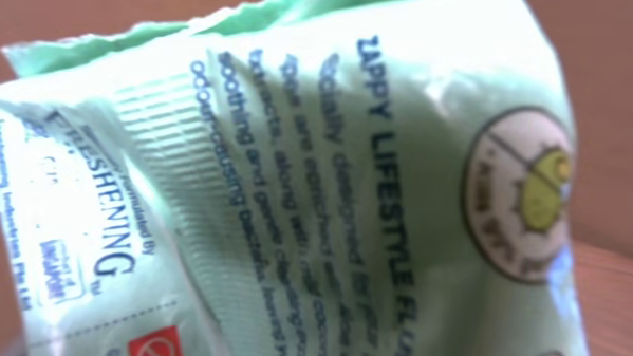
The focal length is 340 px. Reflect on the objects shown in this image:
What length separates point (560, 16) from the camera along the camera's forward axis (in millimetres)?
378

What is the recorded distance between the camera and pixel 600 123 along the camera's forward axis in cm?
43.4

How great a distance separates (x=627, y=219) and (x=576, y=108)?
213mm

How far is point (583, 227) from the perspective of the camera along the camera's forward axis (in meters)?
0.559

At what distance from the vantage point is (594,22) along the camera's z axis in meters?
0.364

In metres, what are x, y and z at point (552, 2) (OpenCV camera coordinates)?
(0.263, -0.196, 0.373)

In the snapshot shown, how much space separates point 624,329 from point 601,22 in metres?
0.411

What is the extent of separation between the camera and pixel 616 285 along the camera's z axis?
1.654ft

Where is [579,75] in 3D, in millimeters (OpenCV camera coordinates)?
(323, -126, 409)

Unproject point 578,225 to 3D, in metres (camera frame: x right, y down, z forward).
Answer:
(0.442, 0.080, 0.563)

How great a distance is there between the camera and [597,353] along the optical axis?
44.8 centimetres

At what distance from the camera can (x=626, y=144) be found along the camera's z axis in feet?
1.424

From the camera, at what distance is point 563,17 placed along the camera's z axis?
377mm

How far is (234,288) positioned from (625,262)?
0.685 meters

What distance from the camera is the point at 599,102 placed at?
0.418 m
